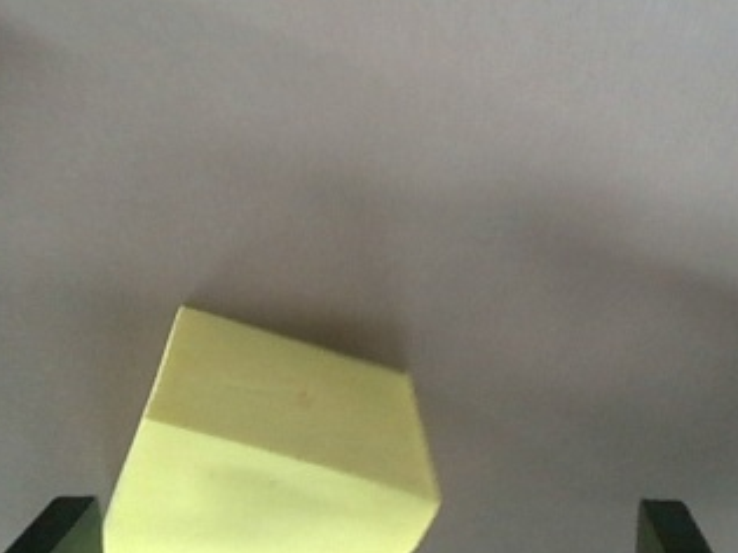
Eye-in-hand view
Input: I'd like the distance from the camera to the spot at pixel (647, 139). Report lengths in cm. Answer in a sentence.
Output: The z-distance from the camera to the spot at pixel (647, 139) is 23 cm.
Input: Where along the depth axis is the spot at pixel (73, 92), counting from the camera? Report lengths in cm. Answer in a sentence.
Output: The z-distance from the camera to the spot at pixel (73, 92) is 21 cm.
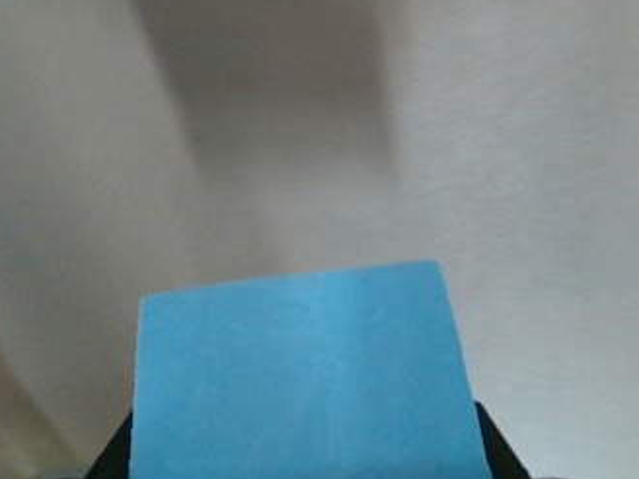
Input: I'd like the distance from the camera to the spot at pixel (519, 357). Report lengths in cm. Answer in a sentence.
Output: The z-distance from the camera to the spot at pixel (519, 357) is 28 cm.
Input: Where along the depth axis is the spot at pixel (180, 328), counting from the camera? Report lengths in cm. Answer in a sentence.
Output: The z-distance from the camera to the spot at pixel (180, 328) is 15 cm.
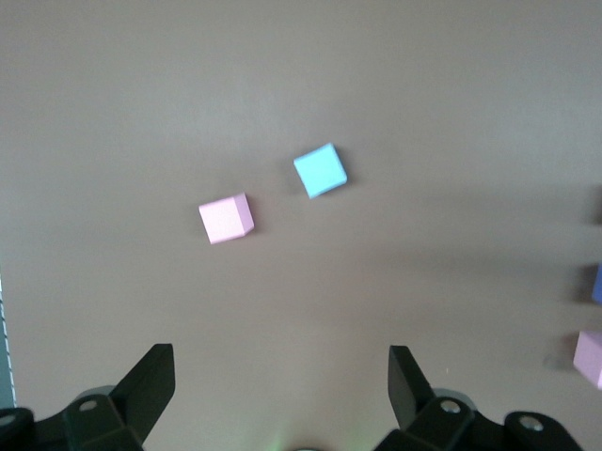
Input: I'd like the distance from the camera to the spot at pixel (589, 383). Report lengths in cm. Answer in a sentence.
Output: The z-distance from the camera to the spot at pixel (589, 383) is 61 cm.
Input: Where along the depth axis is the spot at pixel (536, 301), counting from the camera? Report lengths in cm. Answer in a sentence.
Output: The z-distance from the camera to the spot at pixel (536, 301) is 60 cm.
